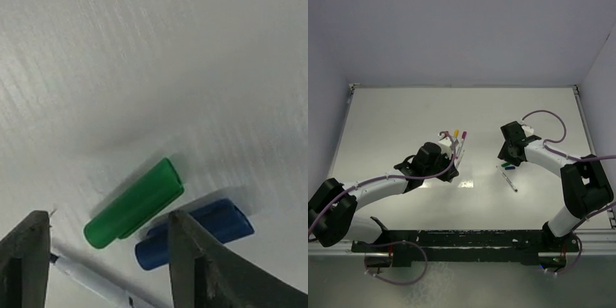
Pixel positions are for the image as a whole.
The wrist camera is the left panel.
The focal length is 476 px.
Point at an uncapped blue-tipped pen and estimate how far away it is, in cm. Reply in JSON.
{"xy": [109, 291], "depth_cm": 18.8}
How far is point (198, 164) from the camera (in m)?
0.16
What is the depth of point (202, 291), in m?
0.09
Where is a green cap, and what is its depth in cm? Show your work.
Pixel: (134, 204)
Edge pixels: (122, 192), (145, 221)
Size in pixels = sqrt((145 - 122)^2 + (221 - 192)^2) = 37 px
True size: about 1.3 cm
Depth = focal length * true size / size in pixels = 476 * 1.3 / 37 = 16.7 cm
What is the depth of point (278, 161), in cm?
15.7
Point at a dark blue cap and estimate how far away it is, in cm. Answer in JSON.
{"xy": [225, 221], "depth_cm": 16.0}
